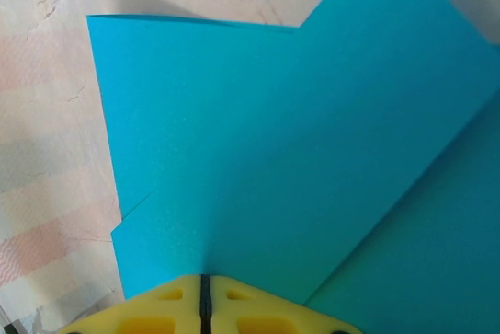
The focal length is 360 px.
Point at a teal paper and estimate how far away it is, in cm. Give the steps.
Position in the image: (335, 126)
Endpoints: (232, 95), (375, 224)
Apparent size = sqrt((375 - 232)^2 + (224 - 95)^2) = 193 px
True size ≈ 3.3 cm
Depth = focal length * true size / apparent size = 360 * 3.3 / 193 = 6.2 cm
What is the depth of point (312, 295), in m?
0.071
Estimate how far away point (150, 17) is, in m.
0.076
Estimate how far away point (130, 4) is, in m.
0.082
